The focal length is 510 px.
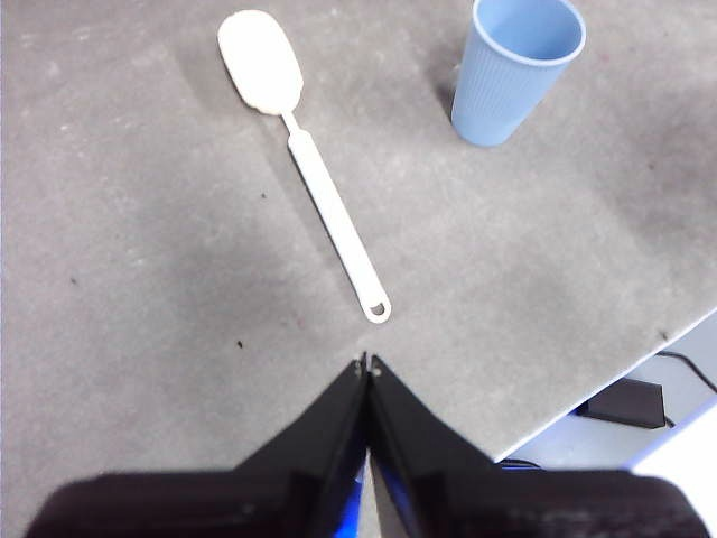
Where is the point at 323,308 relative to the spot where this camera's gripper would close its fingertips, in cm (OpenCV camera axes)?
(-3.2, 0.1, 23.6)

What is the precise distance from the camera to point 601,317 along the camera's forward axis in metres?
0.395

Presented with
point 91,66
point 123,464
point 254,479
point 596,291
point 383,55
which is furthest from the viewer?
point 383,55

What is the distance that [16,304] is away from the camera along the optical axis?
34.2 cm

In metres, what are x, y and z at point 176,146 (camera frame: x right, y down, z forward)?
(-0.153, -0.099, 0.409)

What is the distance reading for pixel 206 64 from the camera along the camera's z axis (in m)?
0.447

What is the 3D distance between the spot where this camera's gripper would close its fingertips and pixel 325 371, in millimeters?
224

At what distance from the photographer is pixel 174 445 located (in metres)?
0.320

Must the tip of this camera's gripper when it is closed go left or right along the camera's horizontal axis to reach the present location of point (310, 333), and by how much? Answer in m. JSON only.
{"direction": "left", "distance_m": 0.040}

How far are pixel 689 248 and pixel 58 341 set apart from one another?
1.608ft

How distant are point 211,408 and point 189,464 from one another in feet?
0.115

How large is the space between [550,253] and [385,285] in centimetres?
14.0

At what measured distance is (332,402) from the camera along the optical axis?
0.334ft

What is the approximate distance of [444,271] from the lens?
394 mm

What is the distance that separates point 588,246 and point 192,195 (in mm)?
321

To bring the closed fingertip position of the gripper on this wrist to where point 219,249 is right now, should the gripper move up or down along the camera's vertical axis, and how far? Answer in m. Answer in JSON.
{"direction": "up", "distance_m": 0.042}

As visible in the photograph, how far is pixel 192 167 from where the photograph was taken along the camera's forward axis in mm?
403

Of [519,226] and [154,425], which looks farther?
[519,226]

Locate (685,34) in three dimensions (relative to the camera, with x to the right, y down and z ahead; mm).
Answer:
(344, -255, 550)

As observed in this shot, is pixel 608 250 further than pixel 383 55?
No

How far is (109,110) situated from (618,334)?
1.445 feet

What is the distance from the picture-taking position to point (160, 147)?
407 millimetres

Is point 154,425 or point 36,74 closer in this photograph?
point 154,425

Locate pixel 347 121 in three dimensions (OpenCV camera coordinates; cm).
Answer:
(-1.7, -12.8, 44.1)

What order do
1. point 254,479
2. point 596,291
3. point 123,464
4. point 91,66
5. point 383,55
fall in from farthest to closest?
point 383,55 > point 91,66 > point 596,291 > point 123,464 > point 254,479

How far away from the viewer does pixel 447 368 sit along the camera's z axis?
0.363 metres

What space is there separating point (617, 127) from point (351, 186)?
26.6 centimetres
